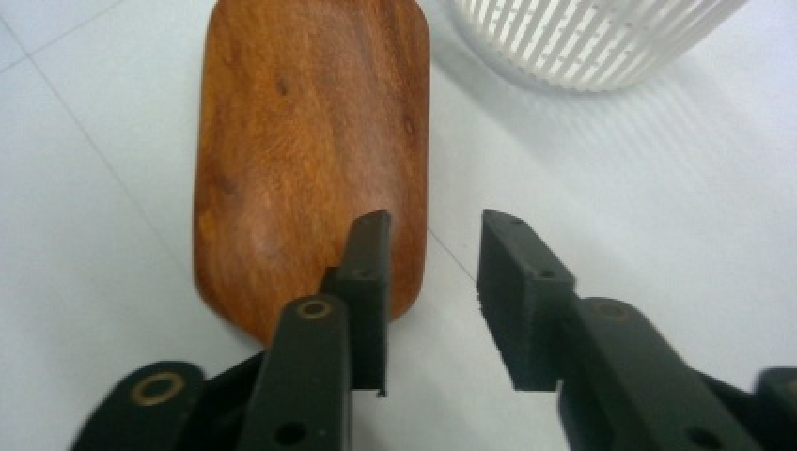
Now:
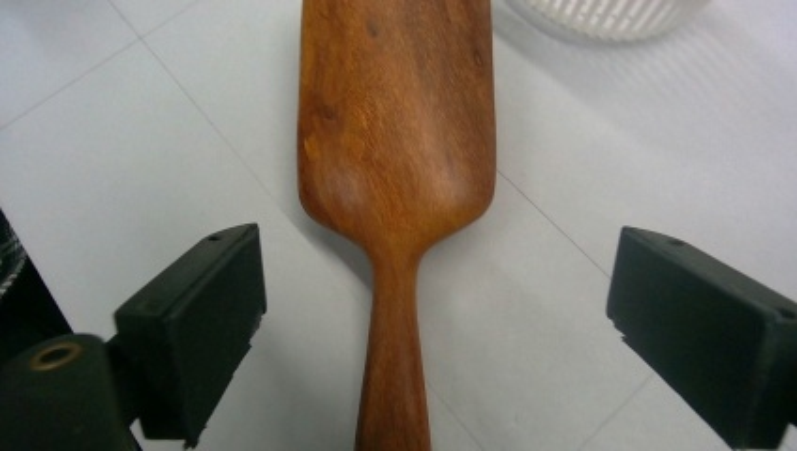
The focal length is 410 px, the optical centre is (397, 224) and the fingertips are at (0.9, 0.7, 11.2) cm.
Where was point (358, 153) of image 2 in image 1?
[258, 238]
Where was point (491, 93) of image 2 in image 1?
[423, 165]
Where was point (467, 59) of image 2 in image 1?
[395, 126]
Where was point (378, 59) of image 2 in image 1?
[288, 123]
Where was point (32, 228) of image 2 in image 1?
out of view
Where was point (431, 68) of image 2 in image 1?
[350, 138]
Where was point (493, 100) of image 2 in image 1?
[426, 172]
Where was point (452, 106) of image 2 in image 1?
[373, 184]
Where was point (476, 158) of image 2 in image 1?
[400, 248]
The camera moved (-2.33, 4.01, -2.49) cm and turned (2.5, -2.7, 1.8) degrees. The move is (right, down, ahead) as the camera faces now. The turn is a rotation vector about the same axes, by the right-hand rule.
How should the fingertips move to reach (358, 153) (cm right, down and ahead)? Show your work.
Match in image 1: (258, 238)
Lens distortion: small
With the camera's turn undone = (258, 238) rotated by (-2.5, 2.7, -1.8) degrees = (280, 260)
Parallax in y = 260 - 153 = 107 px
Pixels from centre = 260 - 224 = 36 px
Depth = (focal length * move down - pixels from centre * move ahead) / parallax = (410 * 4.01 - 36 * (-2.49)) / 107 = (1644.1 - (-89.64)) / 107 = 1733.74 / 107 = 16.2 cm
Right of the camera = (x - centre x) * depth / focal length = (358 - 397) * 16.2 / 410 = -1.5 cm
Down from the camera = (y - centre y) * depth / focal length = (153 - 224) * 16.2 / 410 = -2.8 cm
From the fingertips = (right, down, depth) - fingertips = (-1.5, -2.8, 16.2) - (0.9, 0.7, 11.2) = (-2.4, -3.5, 5.0) cm
Would the fingertips close on that exact spot? no
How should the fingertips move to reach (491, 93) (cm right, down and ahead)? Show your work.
Match in image 1: (423, 165)
Lens distortion: small
With the camera's turn undone = (423, 165) rotated by (-2.5, 2.7, -1.8) degrees = (441, 182)
Parallax in y = 182 - 93 = 89 px
Pixels from centre = 182 - 224 = -42 px
Depth = (focal length * move down - pixels from centre * move ahead) / parallax = (410 * 4.01 - (-42) * (-2.49)) / 89 = (1644.1 - 104.58) / 89 = 1539.52 / 89 = 17.3 cm
Right of the camera = (x - centre x) * depth / focal length = (491 - 397) * 17.3 / 410 = 4.0 cm
Down from the camera = (y - centre y) * depth / focal length = (93 - 224) * 17.3 / 410 = -5.5 cm
From the fingertips = (right, down, depth) - fingertips = (4.0, -5.5, 17.3) - (0.9, 0.7, 11.2) = (3.1, -6.2, 6.1) cm
Would the fingertips close on that exact spot? no
